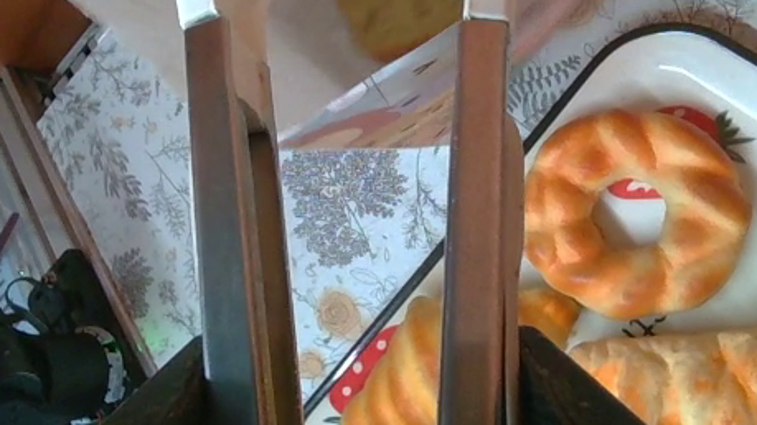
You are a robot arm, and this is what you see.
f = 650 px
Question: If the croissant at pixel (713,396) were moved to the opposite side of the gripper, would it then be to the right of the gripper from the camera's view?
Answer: no

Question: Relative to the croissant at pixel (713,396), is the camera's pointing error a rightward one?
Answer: no

